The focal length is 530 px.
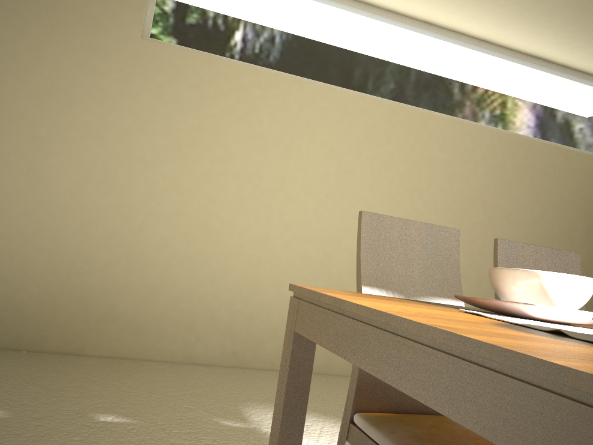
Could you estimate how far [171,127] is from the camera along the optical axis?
3758 mm

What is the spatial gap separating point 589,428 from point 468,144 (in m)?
4.34

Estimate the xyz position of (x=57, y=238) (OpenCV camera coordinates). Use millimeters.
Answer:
(-1579, 107, 3510)

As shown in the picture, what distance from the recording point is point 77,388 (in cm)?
282

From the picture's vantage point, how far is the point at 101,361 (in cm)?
348

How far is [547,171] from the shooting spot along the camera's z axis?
4.81m

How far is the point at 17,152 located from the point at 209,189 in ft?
4.16

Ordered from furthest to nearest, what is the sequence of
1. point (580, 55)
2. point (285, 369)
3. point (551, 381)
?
point (580, 55) > point (285, 369) > point (551, 381)

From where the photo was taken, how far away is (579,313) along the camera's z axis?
1.11m

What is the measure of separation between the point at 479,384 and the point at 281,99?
3609 millimetres

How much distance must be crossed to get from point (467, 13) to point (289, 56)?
1.48 m

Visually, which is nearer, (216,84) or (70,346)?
(70,346)

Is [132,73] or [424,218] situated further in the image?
[424,218]

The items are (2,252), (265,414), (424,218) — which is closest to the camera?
(265,414)

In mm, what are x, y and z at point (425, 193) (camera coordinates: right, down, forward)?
(1063, -238, 4402)

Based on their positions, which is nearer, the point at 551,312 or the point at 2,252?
the point at 551,312

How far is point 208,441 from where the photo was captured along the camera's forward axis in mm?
2344

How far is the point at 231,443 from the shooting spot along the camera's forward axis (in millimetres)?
2359

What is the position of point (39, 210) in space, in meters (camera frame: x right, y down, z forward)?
(-1.68, -0.08, 3.48)

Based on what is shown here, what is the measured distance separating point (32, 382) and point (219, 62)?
2431 mm

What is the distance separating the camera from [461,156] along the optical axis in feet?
14.8

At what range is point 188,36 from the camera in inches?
154

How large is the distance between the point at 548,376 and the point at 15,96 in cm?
372
